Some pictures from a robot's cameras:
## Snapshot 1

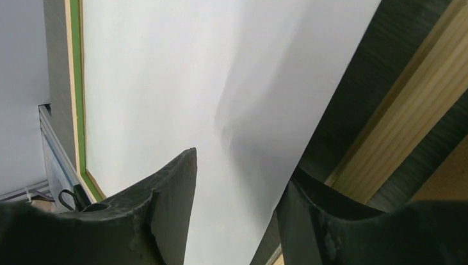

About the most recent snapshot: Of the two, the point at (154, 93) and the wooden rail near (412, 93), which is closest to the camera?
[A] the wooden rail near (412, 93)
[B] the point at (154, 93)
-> A
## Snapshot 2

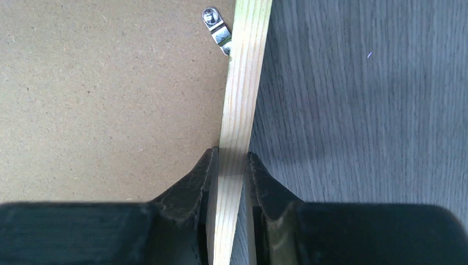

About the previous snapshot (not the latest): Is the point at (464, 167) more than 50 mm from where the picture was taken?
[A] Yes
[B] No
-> A
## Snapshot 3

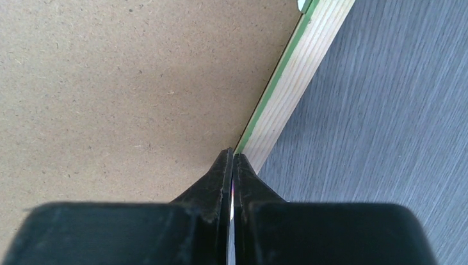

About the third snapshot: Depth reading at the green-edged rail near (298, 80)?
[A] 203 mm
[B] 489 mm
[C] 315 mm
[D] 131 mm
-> D
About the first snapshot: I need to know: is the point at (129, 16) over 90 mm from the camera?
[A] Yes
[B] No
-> A
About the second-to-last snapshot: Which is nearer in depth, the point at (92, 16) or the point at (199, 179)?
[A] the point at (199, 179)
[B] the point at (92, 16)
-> A
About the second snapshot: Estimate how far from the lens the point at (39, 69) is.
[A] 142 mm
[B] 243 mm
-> A
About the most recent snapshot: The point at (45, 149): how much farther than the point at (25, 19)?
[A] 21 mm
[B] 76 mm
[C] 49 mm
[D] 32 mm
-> D
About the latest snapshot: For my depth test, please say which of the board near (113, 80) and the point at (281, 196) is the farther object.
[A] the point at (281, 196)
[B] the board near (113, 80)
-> A
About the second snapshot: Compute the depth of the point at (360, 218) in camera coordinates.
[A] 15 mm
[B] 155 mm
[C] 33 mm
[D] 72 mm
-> C
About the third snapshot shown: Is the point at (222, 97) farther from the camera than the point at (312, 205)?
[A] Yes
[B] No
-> A
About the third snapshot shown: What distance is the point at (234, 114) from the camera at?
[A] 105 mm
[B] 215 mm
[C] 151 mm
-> C
